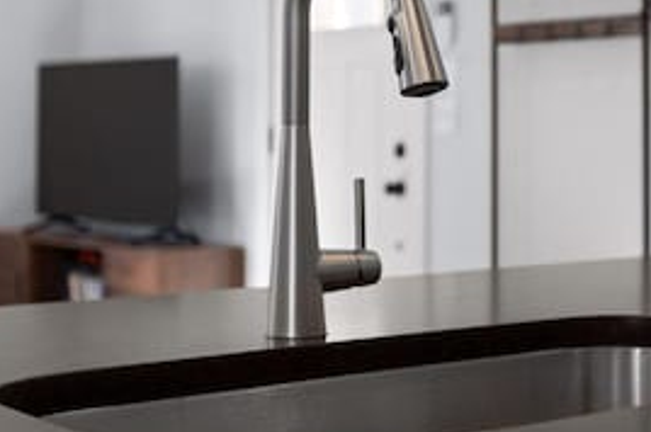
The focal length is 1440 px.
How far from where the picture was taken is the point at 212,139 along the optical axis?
18.7 feet

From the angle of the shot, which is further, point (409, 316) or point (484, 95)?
point (484, 95)

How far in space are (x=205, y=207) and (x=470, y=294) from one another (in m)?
3.90

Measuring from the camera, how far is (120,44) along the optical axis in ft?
20.7

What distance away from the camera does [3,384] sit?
1291 mm

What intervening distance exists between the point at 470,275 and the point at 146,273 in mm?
3305

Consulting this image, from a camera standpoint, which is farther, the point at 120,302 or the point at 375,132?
the point at 375,132

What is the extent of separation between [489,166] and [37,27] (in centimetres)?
291

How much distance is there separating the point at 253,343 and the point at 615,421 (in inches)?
18.7

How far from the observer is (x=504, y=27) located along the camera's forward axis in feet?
13.7

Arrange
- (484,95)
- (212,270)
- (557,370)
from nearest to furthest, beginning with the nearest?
(557,370) < (484,95) < (212,270)

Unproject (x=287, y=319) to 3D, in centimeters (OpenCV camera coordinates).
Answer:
(-4, 11, 152)

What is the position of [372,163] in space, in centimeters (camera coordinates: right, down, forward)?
(16, -18, 485)

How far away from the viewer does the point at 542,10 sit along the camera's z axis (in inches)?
162

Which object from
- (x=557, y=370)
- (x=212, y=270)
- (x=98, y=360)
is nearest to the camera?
(x=98, y=360)

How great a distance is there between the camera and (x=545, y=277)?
212 centimetres

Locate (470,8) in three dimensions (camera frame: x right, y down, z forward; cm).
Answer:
(44, -64, 437)

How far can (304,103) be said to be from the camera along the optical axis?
4.91 feet

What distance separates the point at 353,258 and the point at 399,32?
0.30 metres

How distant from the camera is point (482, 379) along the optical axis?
164 cm

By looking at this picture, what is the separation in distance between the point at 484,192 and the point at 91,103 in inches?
83.9

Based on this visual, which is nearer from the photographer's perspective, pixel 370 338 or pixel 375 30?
pixel 370 338

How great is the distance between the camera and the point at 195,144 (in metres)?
5.79
